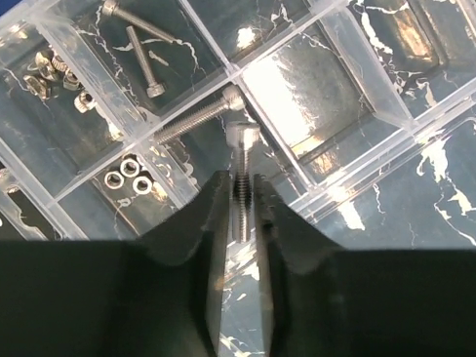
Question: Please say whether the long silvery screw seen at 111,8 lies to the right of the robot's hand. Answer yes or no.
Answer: No

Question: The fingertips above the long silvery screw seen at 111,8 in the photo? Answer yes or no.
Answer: No

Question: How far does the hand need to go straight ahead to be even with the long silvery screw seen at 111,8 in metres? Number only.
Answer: 0.080

